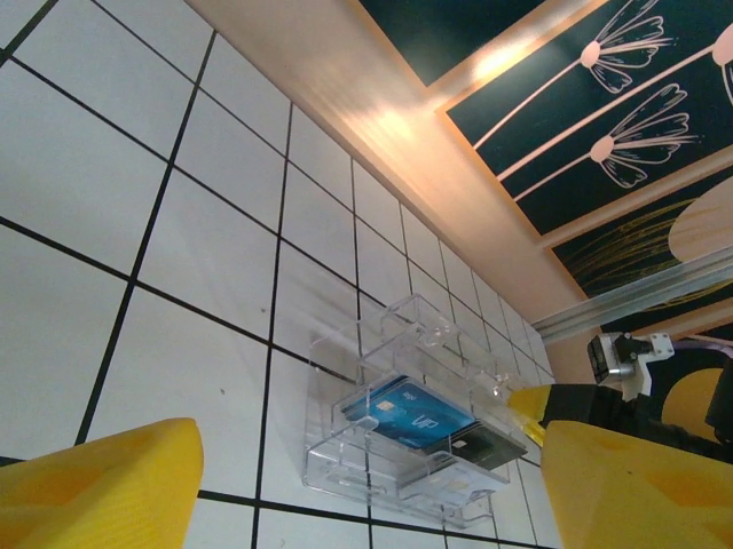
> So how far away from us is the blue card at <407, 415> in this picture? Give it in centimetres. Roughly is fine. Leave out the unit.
31
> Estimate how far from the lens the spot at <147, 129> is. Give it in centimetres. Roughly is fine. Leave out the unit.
30
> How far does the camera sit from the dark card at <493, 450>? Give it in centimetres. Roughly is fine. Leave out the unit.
36
